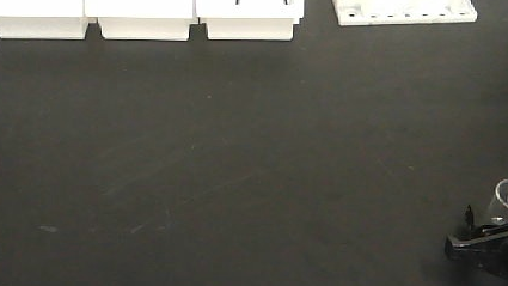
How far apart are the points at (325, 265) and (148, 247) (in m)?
0.20
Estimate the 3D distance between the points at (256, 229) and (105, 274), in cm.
17.2
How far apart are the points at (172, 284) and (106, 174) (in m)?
0.19
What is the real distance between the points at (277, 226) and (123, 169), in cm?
20.7
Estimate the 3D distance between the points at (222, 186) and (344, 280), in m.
0.19
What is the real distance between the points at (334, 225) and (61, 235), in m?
0.31
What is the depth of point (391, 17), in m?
0.94
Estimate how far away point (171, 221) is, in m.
0.67
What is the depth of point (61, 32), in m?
0.89
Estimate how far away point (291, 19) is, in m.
0.86
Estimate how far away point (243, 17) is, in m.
0.85
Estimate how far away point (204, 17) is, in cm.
85.9
